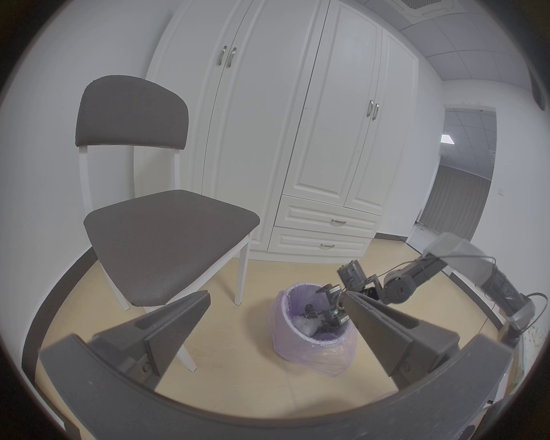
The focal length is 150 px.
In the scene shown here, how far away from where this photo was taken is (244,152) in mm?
643

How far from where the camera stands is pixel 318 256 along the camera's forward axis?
1.005 meters

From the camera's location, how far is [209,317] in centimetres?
50.7

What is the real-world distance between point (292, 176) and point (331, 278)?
690 millimetres

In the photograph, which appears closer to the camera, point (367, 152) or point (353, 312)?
point (353, 312)

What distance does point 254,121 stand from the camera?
1.931 feet

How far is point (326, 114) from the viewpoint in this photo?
2.020 feet

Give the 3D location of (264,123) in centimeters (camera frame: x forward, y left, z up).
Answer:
(59.9, 4.5, 44.2)

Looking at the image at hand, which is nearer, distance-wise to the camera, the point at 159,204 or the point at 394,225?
the point at 159,204

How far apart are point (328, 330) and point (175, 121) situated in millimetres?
856

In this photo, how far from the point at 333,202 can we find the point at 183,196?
0.755m

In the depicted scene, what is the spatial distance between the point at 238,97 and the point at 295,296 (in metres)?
0.841

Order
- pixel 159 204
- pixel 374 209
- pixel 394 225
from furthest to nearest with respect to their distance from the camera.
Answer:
pixel 394 225 → pixel 374 209 → pixel 159 204

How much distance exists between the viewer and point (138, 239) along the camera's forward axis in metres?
0.207

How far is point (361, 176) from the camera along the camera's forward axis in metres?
0.791

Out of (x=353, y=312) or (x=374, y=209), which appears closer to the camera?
(x=353, y=312)

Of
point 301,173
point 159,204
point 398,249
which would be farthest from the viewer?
point 398,249

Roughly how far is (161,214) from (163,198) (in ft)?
0.383

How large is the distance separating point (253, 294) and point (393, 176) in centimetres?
114.1

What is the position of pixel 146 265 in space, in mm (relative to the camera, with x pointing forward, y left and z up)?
(170, 187, -64)

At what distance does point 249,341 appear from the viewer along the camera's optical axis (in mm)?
461

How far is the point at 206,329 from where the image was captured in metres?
0.456

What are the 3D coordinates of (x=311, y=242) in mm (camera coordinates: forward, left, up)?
(936, -237, -138)
